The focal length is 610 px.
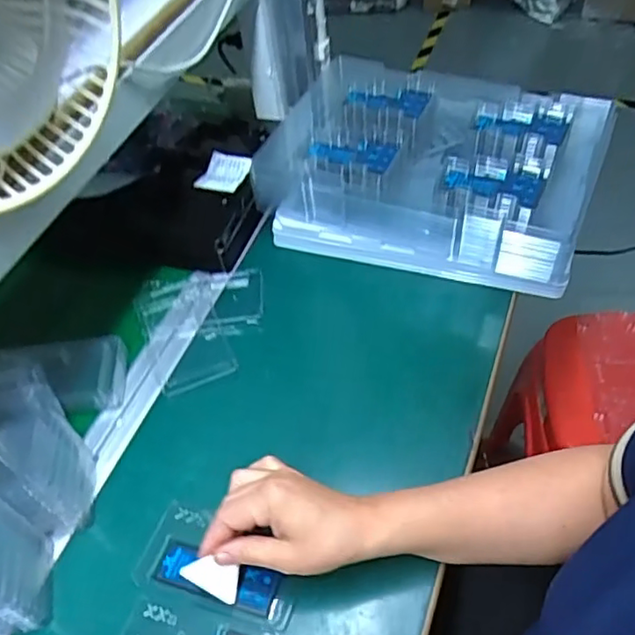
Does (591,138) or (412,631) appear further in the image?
(591,138)

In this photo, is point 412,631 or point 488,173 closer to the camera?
point 412,631

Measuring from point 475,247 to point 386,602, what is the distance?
1.169 feet

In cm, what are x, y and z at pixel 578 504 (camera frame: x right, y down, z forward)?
(19.1, 13.7, 41.7)

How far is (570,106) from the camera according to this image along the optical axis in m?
0.683

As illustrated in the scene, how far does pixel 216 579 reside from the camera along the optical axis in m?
0.421

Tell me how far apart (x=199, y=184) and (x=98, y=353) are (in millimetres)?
237

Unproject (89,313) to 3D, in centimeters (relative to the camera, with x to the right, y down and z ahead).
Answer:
(-27.5, 0.2, 76.4)

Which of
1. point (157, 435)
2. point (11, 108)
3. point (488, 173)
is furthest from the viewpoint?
point (488, 173)

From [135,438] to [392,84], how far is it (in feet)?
1.621

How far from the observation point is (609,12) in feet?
7.111

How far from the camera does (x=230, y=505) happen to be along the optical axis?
0.417 metres

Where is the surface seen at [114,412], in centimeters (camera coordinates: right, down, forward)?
(-19.0, 9.3, 57.5)

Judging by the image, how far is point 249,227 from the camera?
709 mm

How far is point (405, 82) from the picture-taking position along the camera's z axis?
0.755 m

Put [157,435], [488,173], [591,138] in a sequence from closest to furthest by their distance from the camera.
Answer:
[157,435]
[488,173]
[591,138]

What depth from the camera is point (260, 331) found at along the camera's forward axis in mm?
633

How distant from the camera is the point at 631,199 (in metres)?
1.607

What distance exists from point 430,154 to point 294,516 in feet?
1.642

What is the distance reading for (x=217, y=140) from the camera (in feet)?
2.679

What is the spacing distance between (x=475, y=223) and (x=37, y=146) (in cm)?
37.4

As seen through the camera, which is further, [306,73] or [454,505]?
[306,73]

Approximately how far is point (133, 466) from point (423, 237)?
0.358 meters
